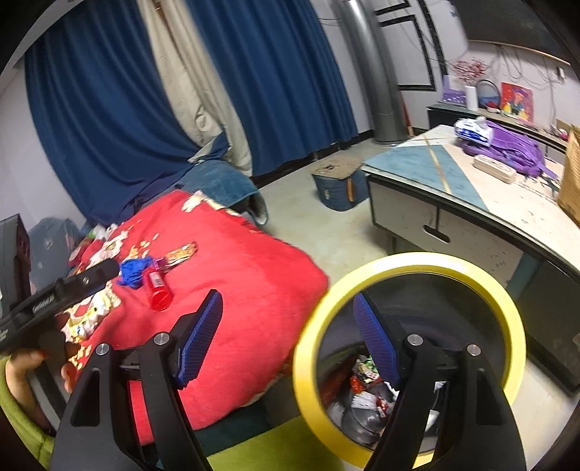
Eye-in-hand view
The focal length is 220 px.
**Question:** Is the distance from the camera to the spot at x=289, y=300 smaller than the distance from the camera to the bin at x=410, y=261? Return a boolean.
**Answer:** true

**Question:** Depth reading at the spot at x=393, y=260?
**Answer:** 27.5 centimeters

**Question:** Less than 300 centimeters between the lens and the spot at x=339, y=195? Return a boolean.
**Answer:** true

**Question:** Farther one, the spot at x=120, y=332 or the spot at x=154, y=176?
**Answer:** the spot at x=154, y=176

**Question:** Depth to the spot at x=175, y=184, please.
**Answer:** 130.5 centimeters

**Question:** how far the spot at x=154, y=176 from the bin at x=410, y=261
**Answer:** 175.1 centimeters

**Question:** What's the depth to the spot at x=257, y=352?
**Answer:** 19.3 centimeters

